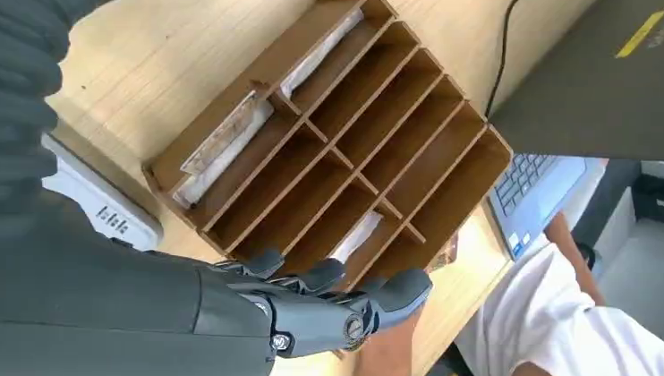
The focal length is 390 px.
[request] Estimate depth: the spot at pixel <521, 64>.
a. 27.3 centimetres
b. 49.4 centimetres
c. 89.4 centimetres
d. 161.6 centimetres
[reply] b
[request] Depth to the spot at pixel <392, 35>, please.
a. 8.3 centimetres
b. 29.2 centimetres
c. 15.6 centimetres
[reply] b
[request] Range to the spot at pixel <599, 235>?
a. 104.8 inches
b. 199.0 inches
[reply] a
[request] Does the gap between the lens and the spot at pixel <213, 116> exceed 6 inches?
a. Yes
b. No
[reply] a
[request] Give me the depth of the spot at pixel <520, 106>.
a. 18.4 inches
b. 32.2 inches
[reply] a
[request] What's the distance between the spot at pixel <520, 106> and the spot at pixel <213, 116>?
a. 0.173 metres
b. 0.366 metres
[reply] b
